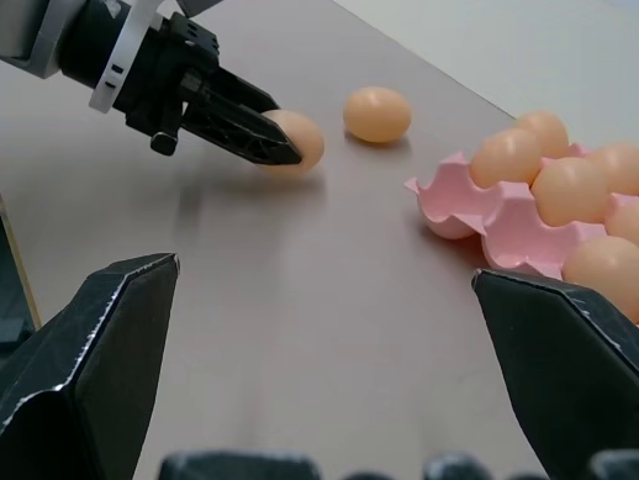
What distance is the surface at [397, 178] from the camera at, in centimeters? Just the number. 34.0
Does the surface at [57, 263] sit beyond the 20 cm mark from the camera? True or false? true
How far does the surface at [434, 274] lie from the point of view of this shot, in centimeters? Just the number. 27.5
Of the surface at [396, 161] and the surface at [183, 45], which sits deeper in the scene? surface at [396, 161]
